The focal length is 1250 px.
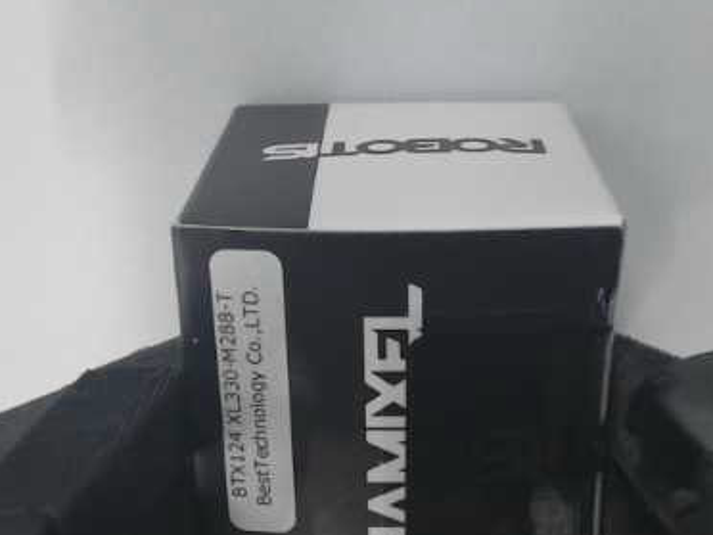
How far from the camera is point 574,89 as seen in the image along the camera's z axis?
0.184 metres

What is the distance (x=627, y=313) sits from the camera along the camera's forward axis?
0.644 ft

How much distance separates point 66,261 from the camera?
0.633 ft

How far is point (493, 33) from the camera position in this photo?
18.1 cm

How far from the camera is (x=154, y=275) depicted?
0.636 feet

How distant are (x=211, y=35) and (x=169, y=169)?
21mm

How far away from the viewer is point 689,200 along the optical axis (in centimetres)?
19.0

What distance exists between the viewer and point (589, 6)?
18.0 cm

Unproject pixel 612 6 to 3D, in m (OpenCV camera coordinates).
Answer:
(0.037, -0.037, 0.181)

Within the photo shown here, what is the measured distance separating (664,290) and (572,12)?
1.81 inches

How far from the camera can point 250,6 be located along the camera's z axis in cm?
18.0

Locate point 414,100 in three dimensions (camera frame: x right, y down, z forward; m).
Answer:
(0.009, -0.024, 0.185)

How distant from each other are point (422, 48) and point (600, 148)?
31 mm
